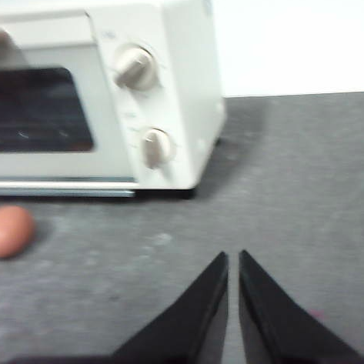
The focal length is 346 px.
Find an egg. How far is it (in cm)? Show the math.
Pixel: (6, 232)
Edges: (8, 205), (8, 258)
Apparent size = 258 - 205 = 53 px
Physical size ≈ 5.4 cm
Distance = focal length * physical size / apparent size = 346 * 5.4 / 53 = 35.3 cm
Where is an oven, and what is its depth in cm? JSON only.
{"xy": [103, 95], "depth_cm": 32.6}
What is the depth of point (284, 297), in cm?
8.8
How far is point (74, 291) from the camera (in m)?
0.292
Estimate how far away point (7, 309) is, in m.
0.280
